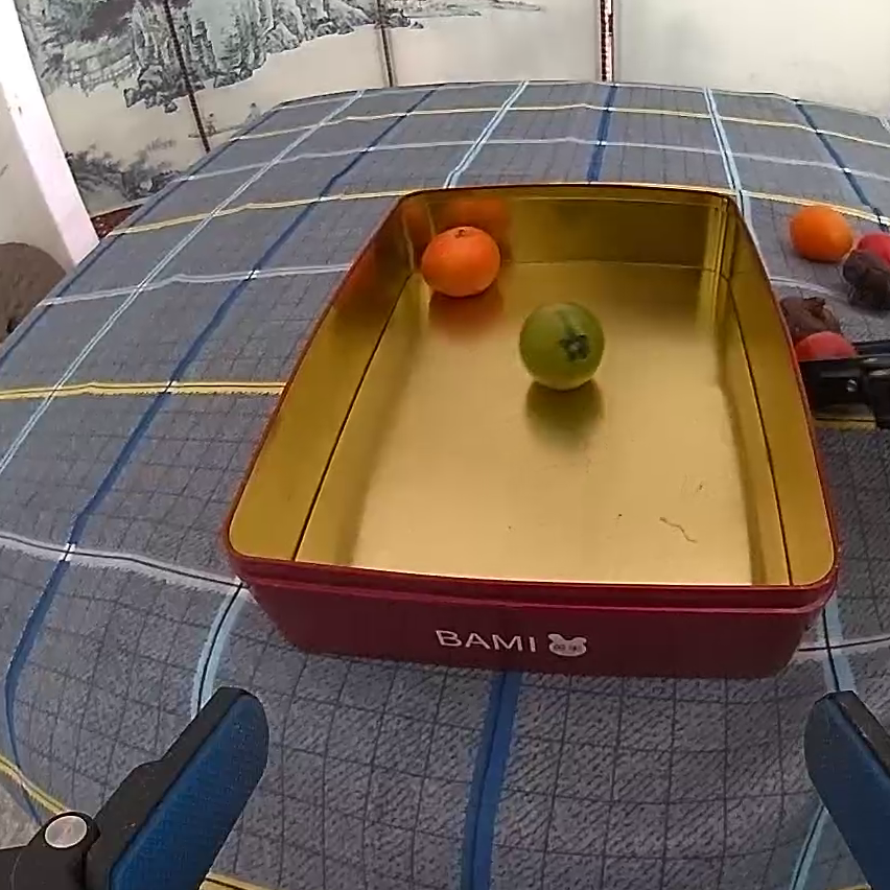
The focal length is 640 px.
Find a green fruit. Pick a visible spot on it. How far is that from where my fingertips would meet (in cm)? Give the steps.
Where the fingertips would meet: pixel (531, 672), depth ~ 13.1 cm
Green fruit: pixel (562, 343), depth ~ 25.1 cm
Ahead = object depth - fingertip depth = 25.1 - 13.1 = 12.0 cm
Right of the fingertips ~ 1.2 cm
Down from the fingertips ~ -9.9 cm
Total distance = sqrt(ahead**2 + right**2 + down**2) = sqrt(12.0**2 + 1.2**2 + (-9.9)**2) = 15.6 cm
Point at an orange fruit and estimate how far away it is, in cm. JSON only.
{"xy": [464, 258], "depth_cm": 30.2}
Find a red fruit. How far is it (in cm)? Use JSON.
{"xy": [818, 347], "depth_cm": 24.6}
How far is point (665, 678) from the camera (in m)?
0.190
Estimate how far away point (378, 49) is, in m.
1.012
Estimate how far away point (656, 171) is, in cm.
42.7
